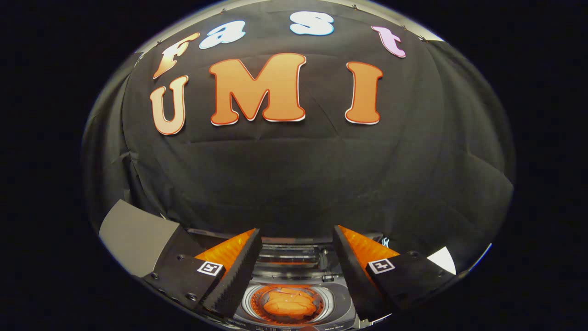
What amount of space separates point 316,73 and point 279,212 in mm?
755

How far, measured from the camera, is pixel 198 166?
1.946 ft

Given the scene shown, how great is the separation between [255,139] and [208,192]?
1.393ft

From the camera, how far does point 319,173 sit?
2.120ft

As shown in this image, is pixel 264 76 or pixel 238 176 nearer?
pixel 264 76

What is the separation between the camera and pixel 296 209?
730 mm

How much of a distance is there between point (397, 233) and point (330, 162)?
1.00 meters

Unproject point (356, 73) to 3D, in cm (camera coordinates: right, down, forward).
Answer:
(24.3, -45.2, 45.8)

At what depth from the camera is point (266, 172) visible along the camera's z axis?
627mm

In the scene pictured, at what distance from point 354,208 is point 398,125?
1.827 feet

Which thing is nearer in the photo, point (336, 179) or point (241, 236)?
point (241, 236)

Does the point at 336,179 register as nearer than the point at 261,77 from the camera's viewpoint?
No

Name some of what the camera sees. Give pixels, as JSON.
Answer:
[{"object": "small top-loading washing machine", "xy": [294, 287]}]

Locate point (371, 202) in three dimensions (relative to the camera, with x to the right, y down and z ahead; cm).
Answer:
(42.2, 23.1, 75.7)

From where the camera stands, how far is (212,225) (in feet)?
2.60

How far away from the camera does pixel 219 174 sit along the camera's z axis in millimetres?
618

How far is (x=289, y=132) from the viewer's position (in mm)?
557

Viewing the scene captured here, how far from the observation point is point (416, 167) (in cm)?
67.5
